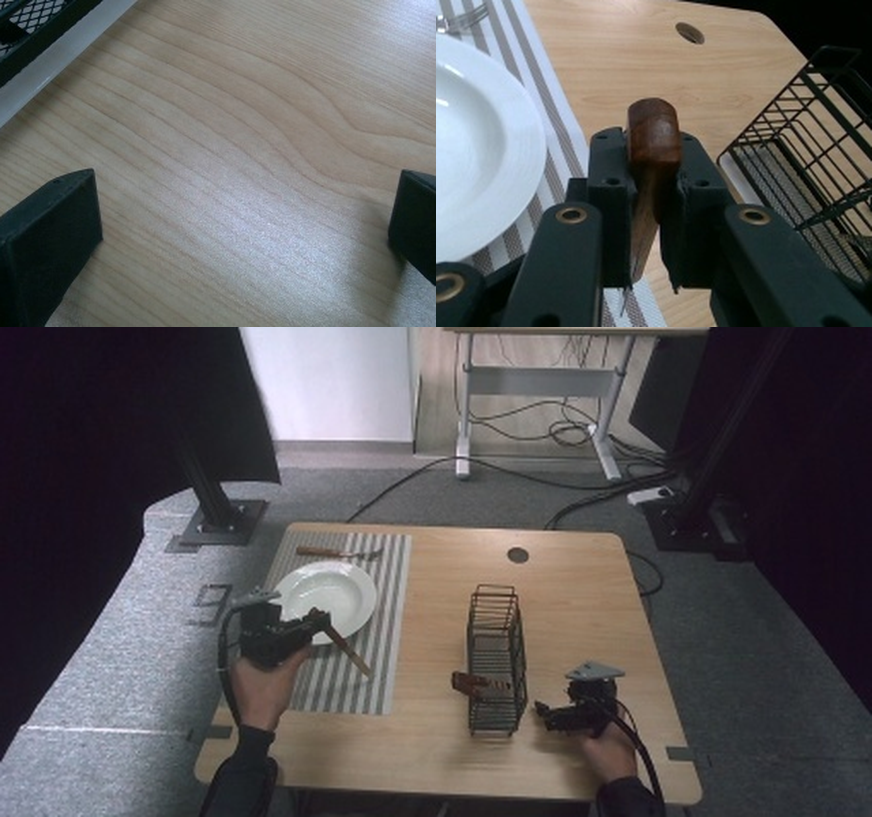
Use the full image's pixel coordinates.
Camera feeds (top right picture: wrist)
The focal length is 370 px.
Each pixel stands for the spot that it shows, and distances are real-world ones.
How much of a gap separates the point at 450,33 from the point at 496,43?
0.043 m

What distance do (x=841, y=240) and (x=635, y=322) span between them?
10.14 inches

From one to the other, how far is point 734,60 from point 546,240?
0.544 meters

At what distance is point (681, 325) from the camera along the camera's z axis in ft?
0.897

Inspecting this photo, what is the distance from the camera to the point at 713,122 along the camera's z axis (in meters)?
0.447

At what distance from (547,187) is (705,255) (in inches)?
8.85

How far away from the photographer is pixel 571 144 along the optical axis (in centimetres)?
32.9

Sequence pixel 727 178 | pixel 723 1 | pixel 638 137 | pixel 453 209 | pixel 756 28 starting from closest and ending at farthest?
1. pixel 638 137
2. pixel 453 209
3. pixel 727 178
4. pixel 756 28
5. pixel 723 1

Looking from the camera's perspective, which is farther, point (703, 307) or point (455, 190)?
point (703, 307)

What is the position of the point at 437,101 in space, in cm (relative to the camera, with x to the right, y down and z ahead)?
(-17.1, -4.9, 27.6)

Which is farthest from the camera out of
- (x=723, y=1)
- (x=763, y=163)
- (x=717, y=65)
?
(x=723, y=1)

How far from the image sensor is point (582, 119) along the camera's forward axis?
0.355 metres

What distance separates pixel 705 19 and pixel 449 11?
390 mm

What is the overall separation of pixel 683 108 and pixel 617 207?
14.40 inches

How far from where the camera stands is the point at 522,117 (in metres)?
0.279

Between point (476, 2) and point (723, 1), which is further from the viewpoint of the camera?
point (723, 1)

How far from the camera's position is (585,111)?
363 millimetres

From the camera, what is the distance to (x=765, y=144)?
0.445 m

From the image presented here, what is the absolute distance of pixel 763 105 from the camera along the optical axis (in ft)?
1.717

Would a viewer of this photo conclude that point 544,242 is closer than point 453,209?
Yes

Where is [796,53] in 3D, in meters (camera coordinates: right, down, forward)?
(0.244, -0.190, 0.671)

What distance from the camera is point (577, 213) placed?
76mm

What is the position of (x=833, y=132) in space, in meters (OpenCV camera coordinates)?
(0.257, -0.044, 0.562)
